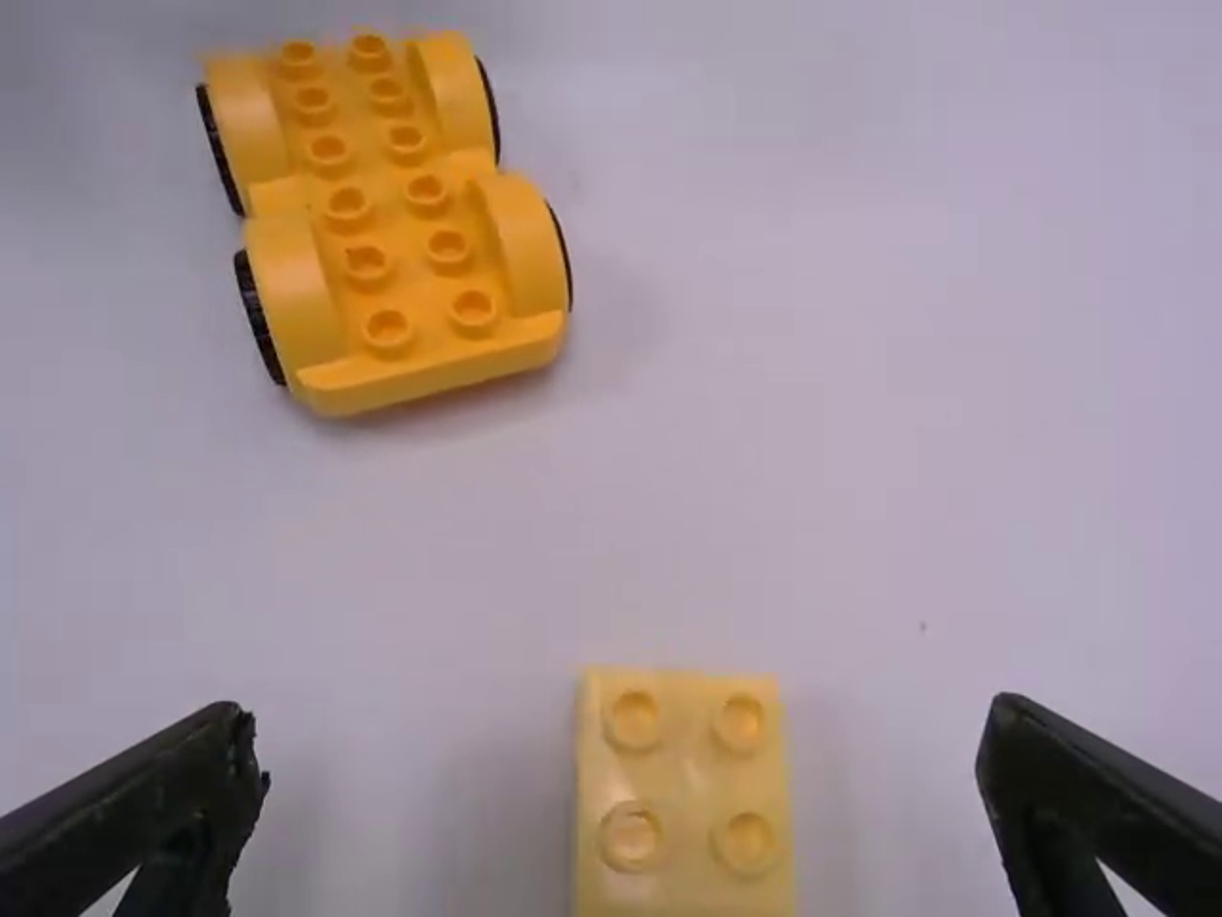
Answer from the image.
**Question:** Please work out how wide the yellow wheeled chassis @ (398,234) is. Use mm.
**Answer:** 54 mm.

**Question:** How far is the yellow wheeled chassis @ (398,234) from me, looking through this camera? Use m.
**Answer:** 0.151 m.

